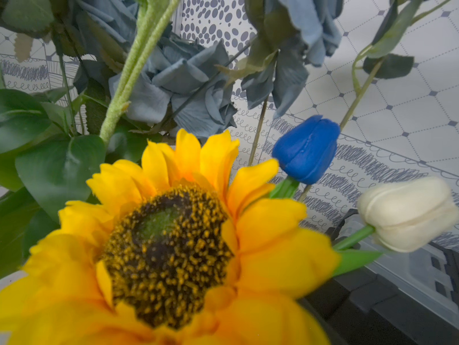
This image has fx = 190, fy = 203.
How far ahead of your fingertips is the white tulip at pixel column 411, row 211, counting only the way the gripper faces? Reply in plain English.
The white tulip at pixel column 411, row 211 is 2.0cm ahead.
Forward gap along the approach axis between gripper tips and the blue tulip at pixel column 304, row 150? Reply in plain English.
Roughly 4.9cm.
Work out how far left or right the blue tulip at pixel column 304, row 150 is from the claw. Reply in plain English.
My estimate is 6.3cm right.
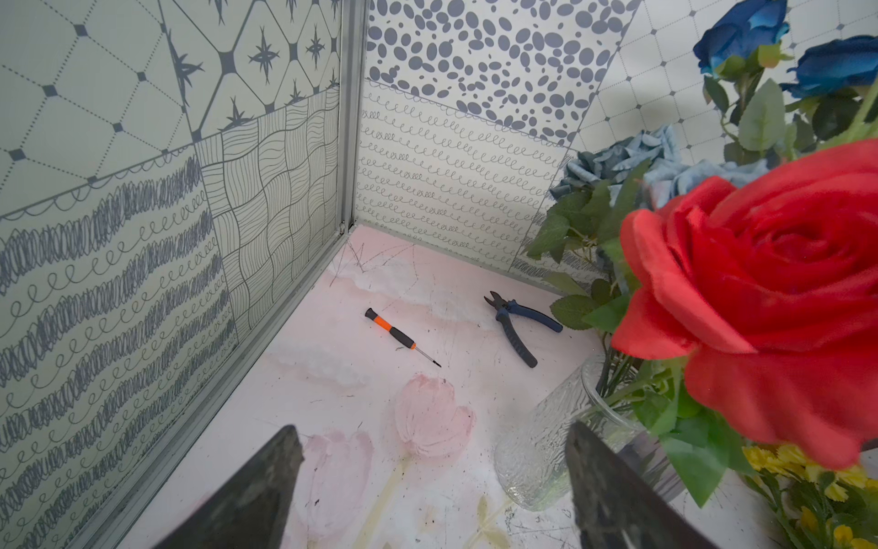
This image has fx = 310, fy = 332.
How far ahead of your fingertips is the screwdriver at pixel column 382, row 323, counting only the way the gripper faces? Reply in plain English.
The screwdriver is 33.8cm ahead.
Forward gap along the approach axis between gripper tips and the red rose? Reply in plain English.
Roughly 1.9cm.
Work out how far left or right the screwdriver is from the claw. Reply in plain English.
My estimate is 8.0cm left.
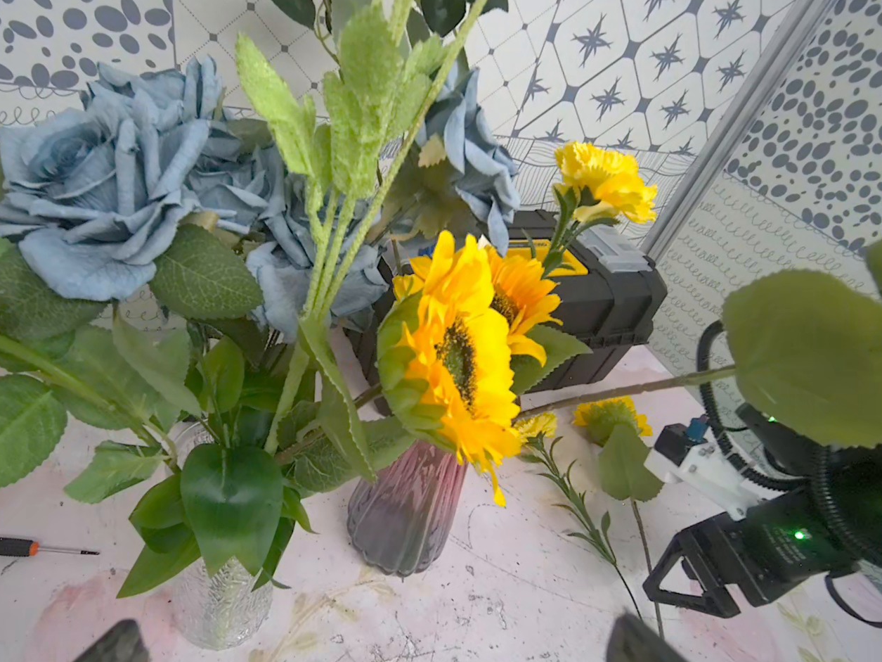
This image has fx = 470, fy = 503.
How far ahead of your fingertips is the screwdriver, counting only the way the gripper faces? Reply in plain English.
The screwdriver is 23.6cm ahead.
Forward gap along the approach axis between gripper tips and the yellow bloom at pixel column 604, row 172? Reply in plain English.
Roughly 25.0cm.
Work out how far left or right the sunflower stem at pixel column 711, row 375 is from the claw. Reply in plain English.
My estimate is 15.3cm right.
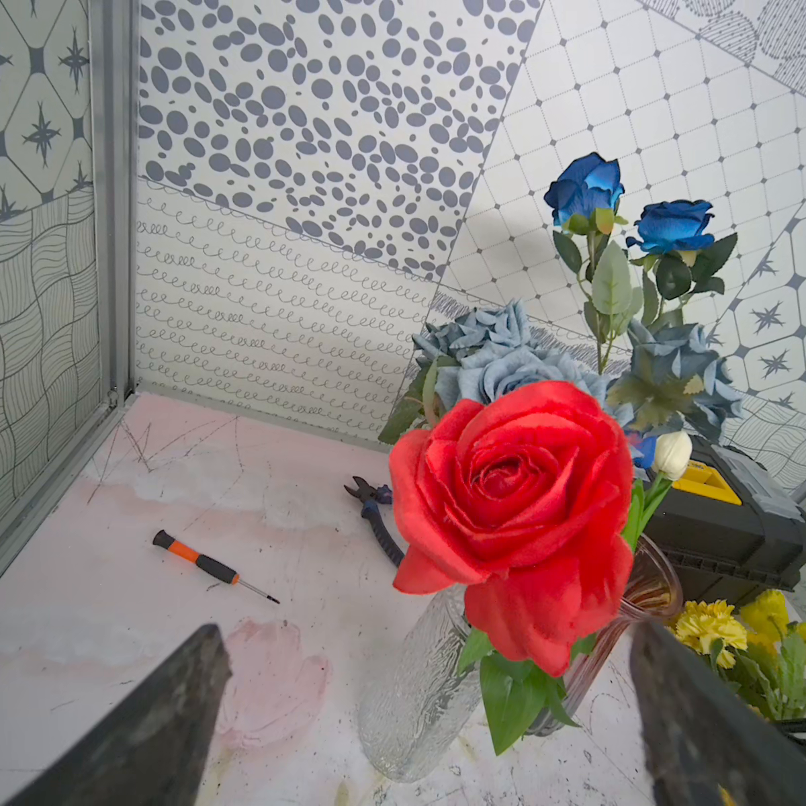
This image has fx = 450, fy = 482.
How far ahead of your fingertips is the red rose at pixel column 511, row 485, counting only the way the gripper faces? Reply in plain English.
The red rose is 5.1cm ahead.
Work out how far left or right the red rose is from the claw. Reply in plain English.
My estimate is 2.6cm right.
